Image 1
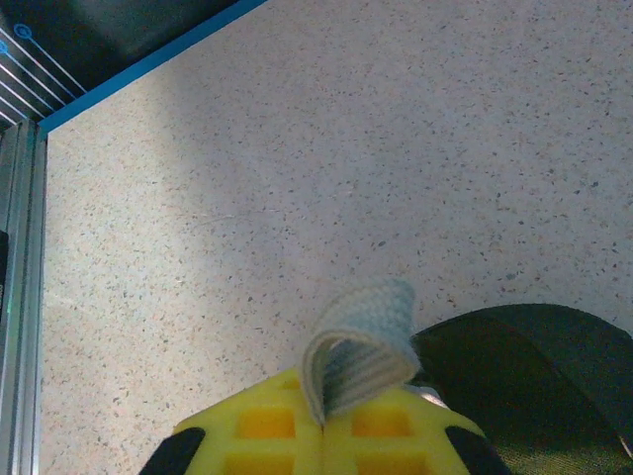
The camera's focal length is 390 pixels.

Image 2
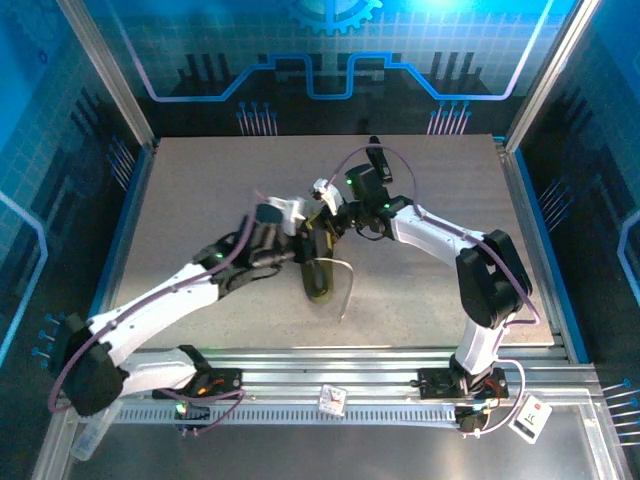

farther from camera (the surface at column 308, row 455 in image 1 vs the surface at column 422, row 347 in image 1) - the surface at column 422, row 347 in image 1
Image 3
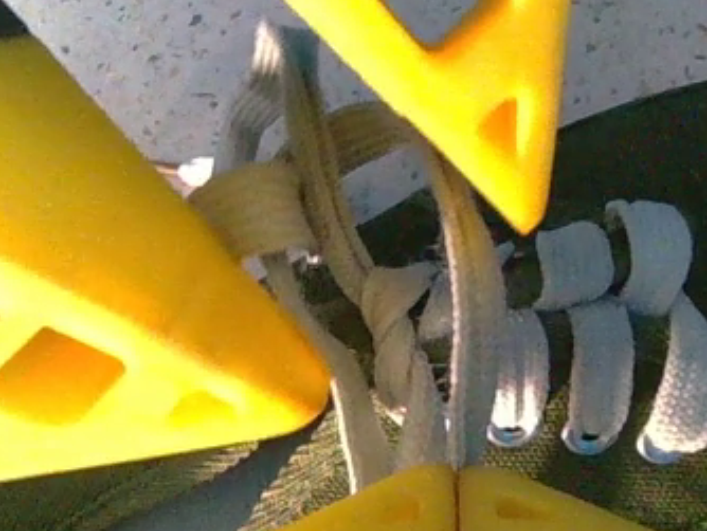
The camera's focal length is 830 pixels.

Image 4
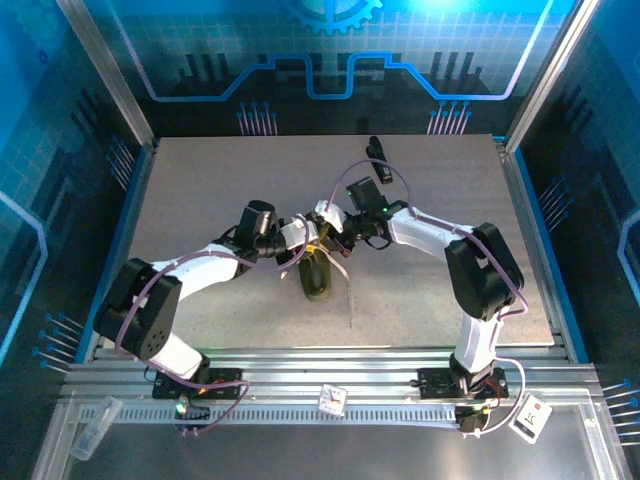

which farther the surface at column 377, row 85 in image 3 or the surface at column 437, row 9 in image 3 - the surface at column 437, row 9 in image 3
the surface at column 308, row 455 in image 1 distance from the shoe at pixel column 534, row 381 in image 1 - 158 millimetres
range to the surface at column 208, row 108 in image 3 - 225 millimetres
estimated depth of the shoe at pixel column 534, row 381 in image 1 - 174 millimetres
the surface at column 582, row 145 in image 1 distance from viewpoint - 263 millimetres
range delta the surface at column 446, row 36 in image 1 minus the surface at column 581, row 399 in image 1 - 191 millimetres
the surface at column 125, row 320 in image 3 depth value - 83 millimetres
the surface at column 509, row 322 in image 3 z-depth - 114 millimetres
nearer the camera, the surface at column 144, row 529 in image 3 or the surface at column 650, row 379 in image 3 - the surface at column 650, row 379 in image 3
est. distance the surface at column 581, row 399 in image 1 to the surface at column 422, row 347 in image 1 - 70 millimetres
